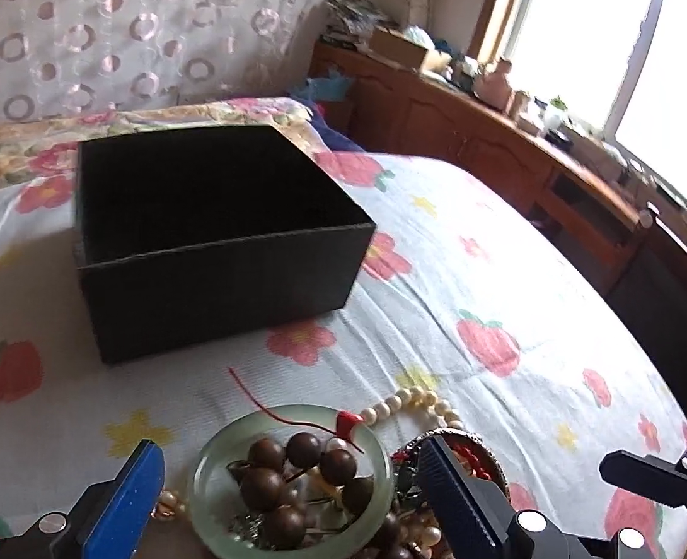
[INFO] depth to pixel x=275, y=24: 1.736 m
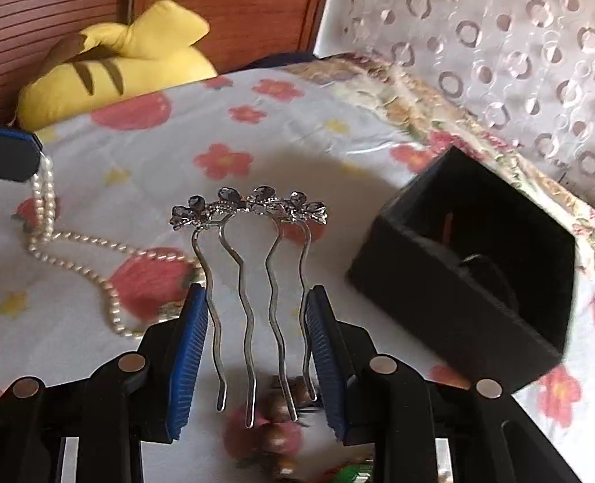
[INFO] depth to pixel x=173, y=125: 0.283 m
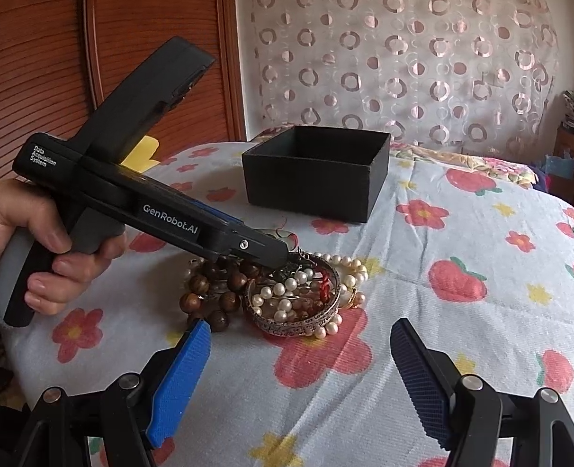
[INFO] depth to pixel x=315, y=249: 0.237 m
